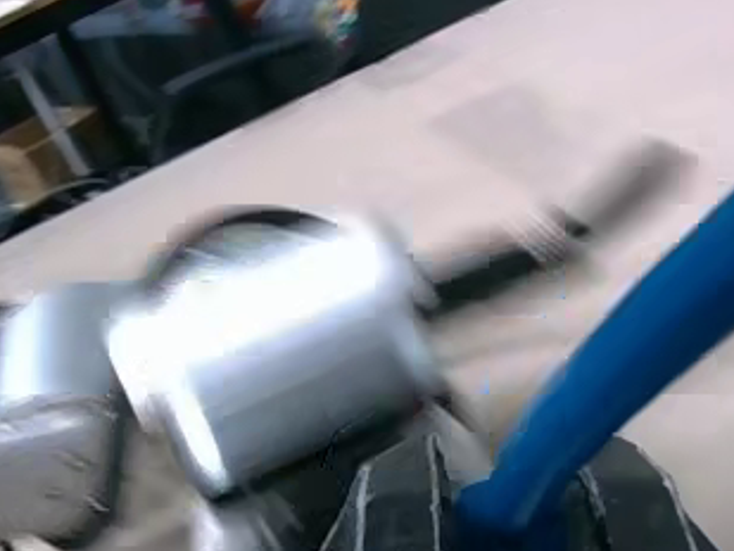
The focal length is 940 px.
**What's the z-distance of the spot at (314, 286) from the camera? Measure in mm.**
142mm

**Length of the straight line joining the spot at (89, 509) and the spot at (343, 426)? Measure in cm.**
11.5cm

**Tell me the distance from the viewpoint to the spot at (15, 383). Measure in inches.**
8.9in

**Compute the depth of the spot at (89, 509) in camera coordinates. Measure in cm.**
23.1cm

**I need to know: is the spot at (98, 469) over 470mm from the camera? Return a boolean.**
false

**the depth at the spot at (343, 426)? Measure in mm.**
144mm

